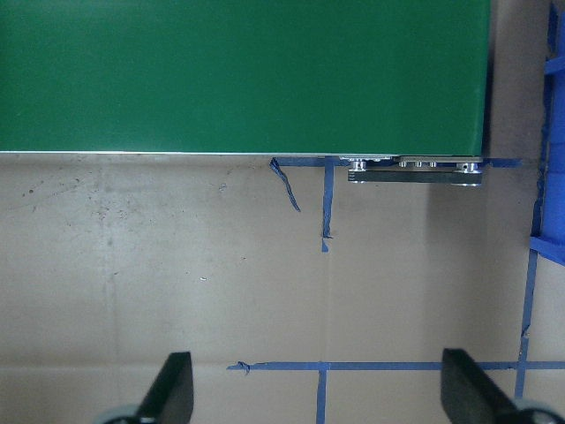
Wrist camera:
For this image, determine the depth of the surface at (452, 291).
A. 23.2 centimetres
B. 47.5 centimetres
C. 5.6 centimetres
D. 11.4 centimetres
B. 47.5 centimetres
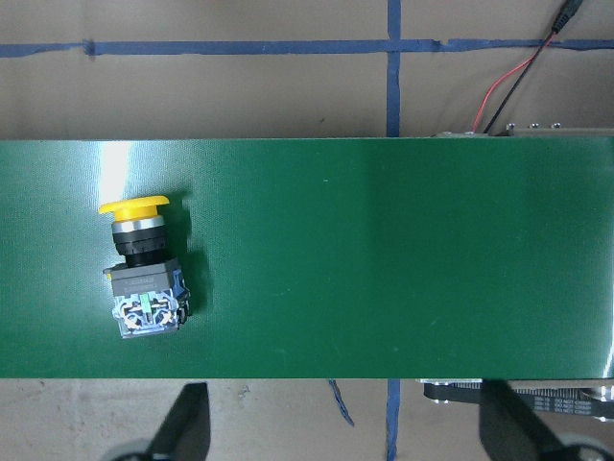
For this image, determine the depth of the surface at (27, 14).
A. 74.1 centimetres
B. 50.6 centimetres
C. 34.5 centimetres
C. 34.5 centimetres
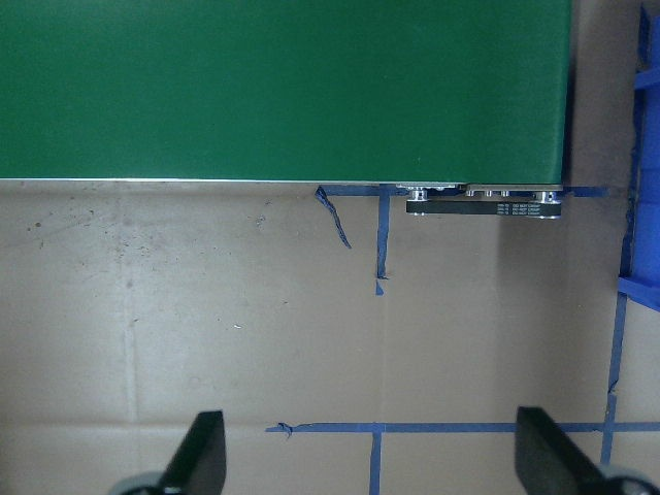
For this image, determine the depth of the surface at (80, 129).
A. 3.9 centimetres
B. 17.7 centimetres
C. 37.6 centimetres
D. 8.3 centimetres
C. 37.6 centimetres
